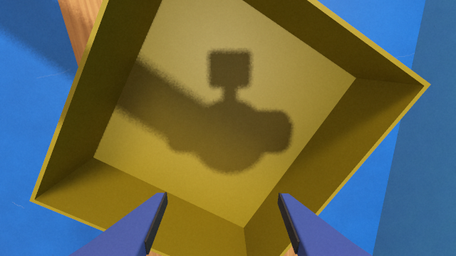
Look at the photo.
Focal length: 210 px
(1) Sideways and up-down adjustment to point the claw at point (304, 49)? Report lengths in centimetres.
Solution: Right: 8.1 centimeters / up: 5.7 centimeters.
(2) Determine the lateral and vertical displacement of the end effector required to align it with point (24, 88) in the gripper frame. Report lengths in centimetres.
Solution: Left: 21.0 centimeters / up: 1.8 centimeters.
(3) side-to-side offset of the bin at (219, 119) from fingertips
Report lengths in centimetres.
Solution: Left: 0.5 centimeters.
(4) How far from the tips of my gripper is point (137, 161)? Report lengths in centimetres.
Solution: 19.0 centimeters.
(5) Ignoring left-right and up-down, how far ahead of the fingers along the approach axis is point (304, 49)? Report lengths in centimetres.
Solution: 15.3 centimeters.
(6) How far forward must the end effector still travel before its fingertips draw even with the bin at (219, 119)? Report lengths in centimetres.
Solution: 14.9 centimeters.
